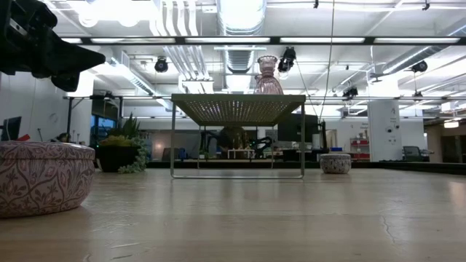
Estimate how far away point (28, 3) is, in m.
0.348
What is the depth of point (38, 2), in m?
0.352
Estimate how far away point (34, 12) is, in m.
0.353
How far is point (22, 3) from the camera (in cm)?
34.7
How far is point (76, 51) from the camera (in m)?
0.361
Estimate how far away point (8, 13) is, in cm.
27.8
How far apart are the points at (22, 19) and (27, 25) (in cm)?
1.3
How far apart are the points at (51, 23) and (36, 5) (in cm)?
4.4
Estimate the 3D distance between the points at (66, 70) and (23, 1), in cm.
10.9
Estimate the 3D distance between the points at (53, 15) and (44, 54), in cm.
10.2
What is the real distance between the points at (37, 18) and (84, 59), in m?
0.093
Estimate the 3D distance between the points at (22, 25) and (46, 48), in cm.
4.6
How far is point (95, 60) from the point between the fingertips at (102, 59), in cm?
1.2
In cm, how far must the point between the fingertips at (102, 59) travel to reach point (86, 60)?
2.3
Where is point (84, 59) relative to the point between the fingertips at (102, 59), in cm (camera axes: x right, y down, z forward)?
-1.8, 0.5, -1.5
